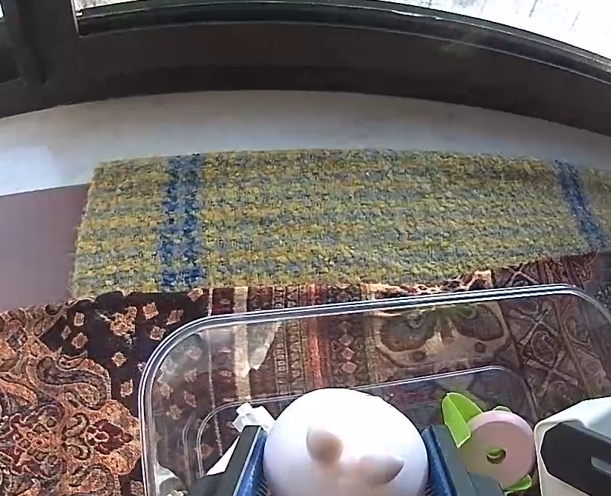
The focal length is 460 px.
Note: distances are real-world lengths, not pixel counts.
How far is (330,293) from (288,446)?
0.644ft

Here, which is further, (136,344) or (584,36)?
(584,36)

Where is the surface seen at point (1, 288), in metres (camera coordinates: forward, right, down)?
(0.278, -0.223, 0.019)

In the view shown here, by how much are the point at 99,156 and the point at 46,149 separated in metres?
0.062

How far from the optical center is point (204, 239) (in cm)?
30.9

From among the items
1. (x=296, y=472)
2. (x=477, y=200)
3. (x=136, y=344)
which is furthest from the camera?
(x=477, y=200)

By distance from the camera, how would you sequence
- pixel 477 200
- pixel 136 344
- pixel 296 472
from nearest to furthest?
pixel 296 472 → pixel 136 344 → pixel 477 200

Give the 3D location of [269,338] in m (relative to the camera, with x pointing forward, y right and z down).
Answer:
(0.265, -0.021, 0.053)

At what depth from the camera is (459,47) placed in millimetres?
394

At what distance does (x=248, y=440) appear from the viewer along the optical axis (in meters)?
0.107

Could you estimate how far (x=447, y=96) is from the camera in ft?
1.442

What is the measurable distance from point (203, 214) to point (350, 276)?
0.113 m

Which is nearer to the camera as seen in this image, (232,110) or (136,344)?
(136,344)

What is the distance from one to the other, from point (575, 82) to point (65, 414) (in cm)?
53.9

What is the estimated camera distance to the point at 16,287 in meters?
0.279

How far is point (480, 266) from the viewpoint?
31.8 centimetres

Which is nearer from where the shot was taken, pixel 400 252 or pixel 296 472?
pixel 296 472

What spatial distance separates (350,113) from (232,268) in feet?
0.678

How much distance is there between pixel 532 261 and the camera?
326mm

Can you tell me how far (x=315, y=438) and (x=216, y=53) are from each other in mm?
378

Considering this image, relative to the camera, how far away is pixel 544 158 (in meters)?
0.409

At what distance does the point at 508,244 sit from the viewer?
0.334 m

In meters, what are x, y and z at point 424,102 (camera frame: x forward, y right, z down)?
(0.441, 0.118, -0.152)
